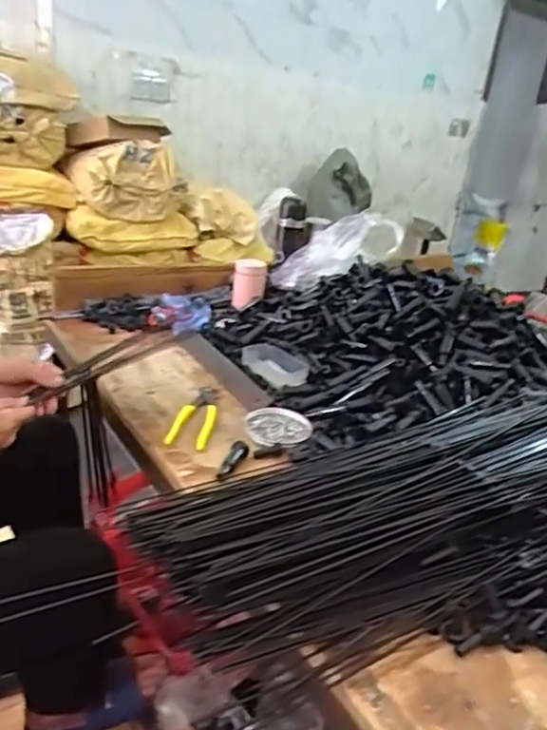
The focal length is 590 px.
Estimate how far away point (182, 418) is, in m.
0.822
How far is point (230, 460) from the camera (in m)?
0.712
